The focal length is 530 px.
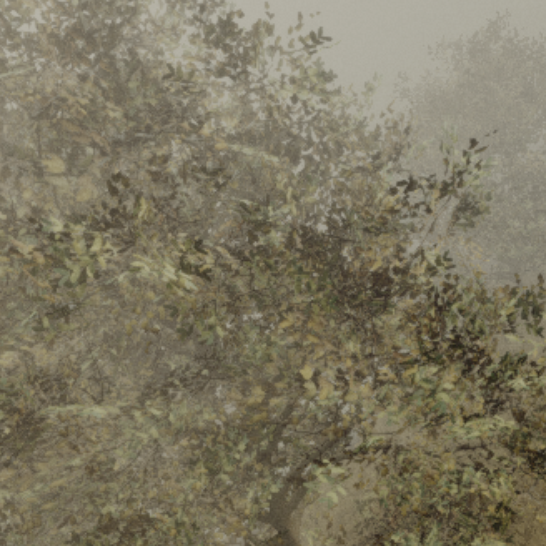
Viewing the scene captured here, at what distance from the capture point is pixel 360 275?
7.54 m

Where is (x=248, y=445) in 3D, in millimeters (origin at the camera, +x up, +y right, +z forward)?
(-3217, -385, 9844)

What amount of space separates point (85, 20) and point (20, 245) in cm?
518

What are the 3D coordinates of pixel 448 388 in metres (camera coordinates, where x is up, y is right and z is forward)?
(-1.59, 2.40, 6.84)

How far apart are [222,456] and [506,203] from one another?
16.5 metres

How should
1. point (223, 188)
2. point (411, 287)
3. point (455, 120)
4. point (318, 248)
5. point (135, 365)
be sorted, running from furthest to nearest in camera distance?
point (455, 120) > point (135, 365) > point (411, 287) > point (318, 248) > point (223, 188)

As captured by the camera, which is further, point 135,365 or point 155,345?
point 135,365

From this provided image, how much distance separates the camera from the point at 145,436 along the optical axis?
8.29m

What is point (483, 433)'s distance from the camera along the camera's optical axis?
7.37m

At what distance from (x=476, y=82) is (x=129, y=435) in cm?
1974

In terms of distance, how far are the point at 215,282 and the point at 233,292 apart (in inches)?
21.6

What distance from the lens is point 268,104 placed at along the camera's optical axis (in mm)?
8462

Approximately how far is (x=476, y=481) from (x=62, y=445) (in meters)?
6.84

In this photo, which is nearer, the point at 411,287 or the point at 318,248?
the point at 318,248

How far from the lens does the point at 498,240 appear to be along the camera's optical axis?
22.8 metres

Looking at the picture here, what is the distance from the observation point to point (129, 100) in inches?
290

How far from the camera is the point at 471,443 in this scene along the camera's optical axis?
1872cm

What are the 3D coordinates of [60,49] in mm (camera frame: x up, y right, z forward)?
(2623, -2423, 7234)

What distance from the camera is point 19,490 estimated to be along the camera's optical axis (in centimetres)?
838

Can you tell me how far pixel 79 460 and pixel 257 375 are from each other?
422cm

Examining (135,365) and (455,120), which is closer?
(135,365)

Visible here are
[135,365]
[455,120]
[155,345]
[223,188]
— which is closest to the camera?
[223,188]

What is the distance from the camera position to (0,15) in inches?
275
